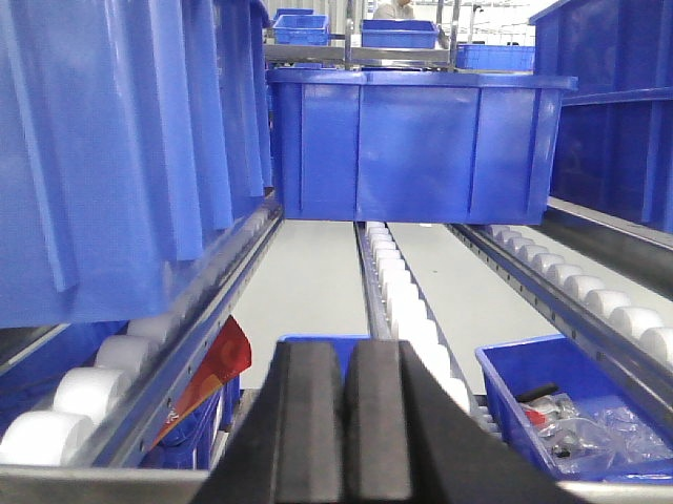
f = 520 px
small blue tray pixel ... x=500, y=362
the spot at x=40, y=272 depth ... 227 mm
